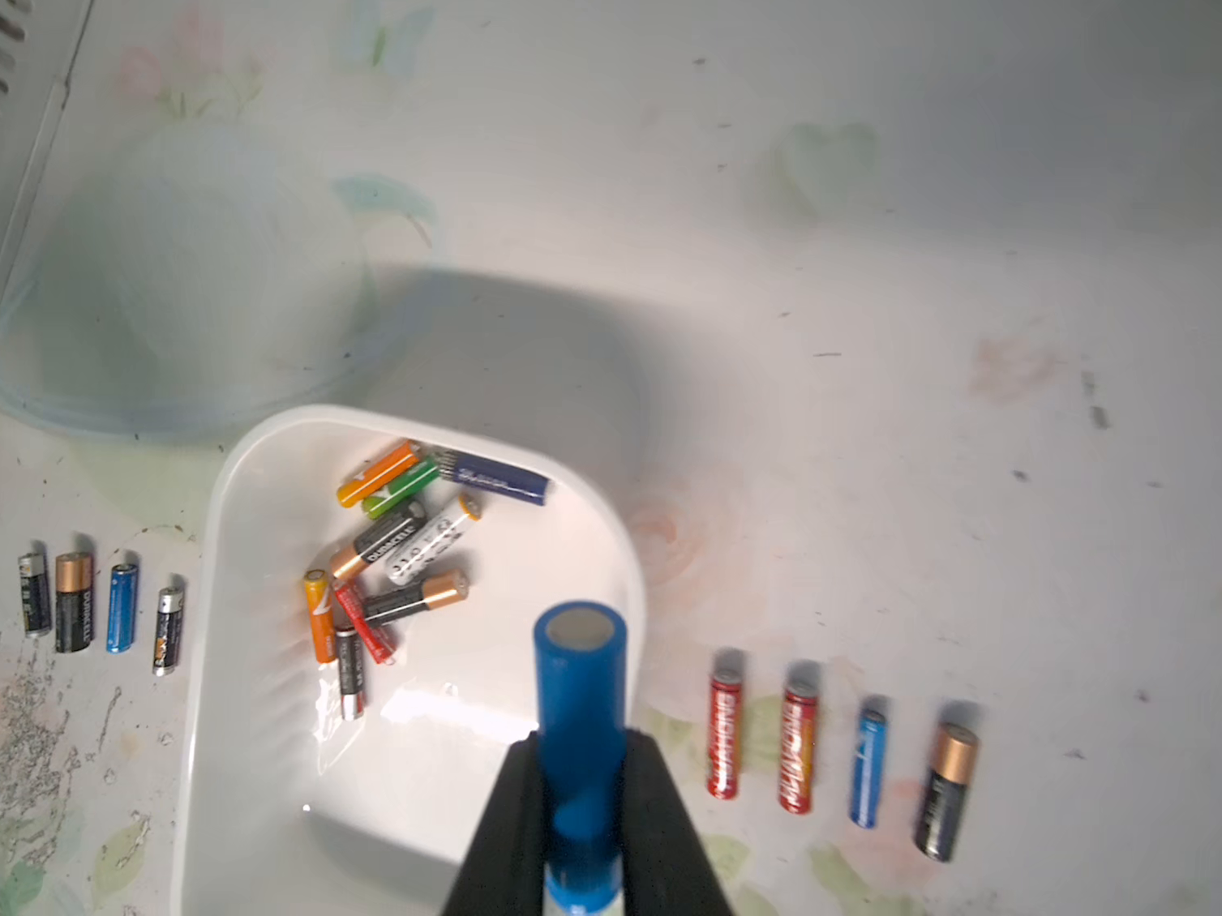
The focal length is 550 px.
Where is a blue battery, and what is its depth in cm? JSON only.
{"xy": [126, 573], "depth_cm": 29.0}
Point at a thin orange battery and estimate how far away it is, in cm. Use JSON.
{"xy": [396, 461], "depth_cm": 24.7}
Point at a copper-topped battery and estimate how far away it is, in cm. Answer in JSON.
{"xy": [954, 755], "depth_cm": 21.2}
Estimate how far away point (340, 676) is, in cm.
26.6
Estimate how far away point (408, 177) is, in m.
0.25
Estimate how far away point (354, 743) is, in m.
0.27
